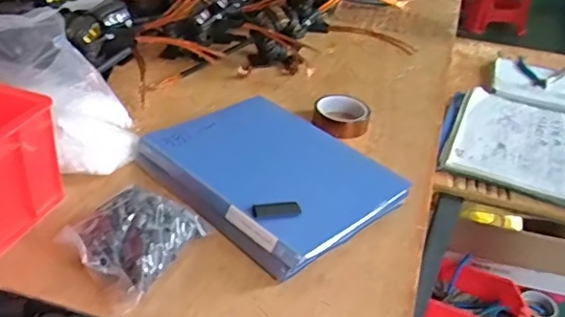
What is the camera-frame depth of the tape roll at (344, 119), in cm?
94.4
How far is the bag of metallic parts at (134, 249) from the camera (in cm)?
64.5
